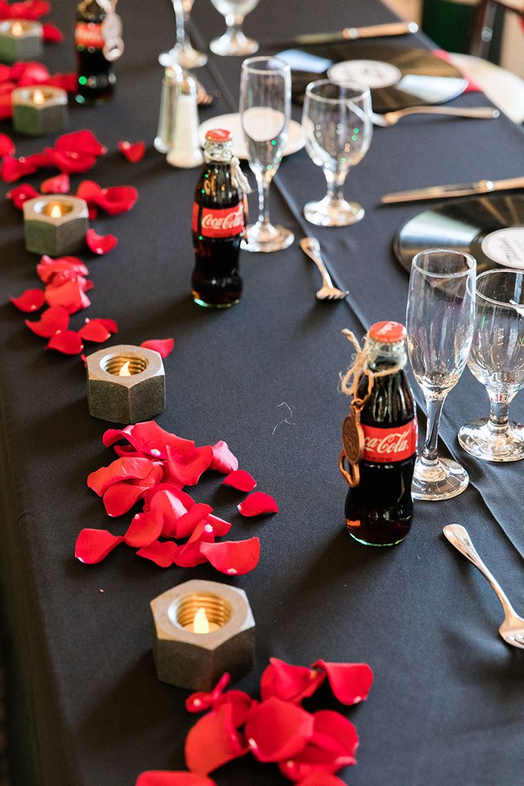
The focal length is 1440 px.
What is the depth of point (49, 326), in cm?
149.6
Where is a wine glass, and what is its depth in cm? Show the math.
Position in the image: (439, 354)
Edge pixels: (434, 498), (441, 248)
Size in the image = sqrt((441 - 434)^2 + (498 - 248)^2) = 250 px
Actual size ≈ 22.0 cm
Distance from the camera = focal length * actual size / size in the image = 1440 * 22.0 / 250 = 126.7 cm
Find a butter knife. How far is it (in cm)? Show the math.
Position in the image: (353, 33)
Edge pixels: (268, 44), (417, 25)
Size in the image = sqrt((417 - 268)^2 + (44 - 25)^2) = 150 px
Actual size ≈ 23.2 cm
Distance from the camera = focal length * actual size / size in the image = 1440 * 23.2 / 150 = 222.7 cm
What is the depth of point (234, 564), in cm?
121.9
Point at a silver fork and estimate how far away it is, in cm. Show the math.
Position in the image: (433, 111)
Edge pixels: (371, 115), (498, 111)
Size in the image = sqrt((498 - 371)^2 + (115 - 111)^2) = 127 px
Actual size ≈ 17.3 cm
Distance from the camera = focal length * actual size / size in the image = 1440 * 17.3 / 127 = 196.2 cm
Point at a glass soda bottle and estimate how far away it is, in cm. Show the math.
Position in the image: (385, 446)
Edge pixels: (379, 545), (391, 322)
Size in the image = sqrt((391 - 379)^2 + (545 - 322)^2) = 223 px
Actual size ≈ 18.7 cm
Distance from the camera = focal length * actual size / size in the image = 1440 * 18.7 / 223 = 120.8 cm
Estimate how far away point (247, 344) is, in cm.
149.2
